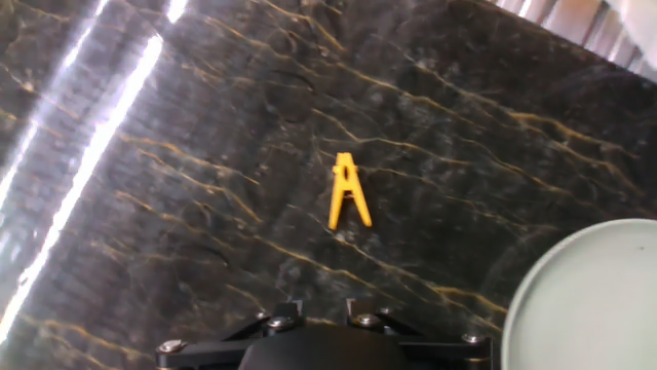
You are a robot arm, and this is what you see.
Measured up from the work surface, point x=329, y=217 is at 0.0 centimeters.
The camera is 35.1 centimeters above the work surface.
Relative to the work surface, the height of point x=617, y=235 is 1.8 centimeters.
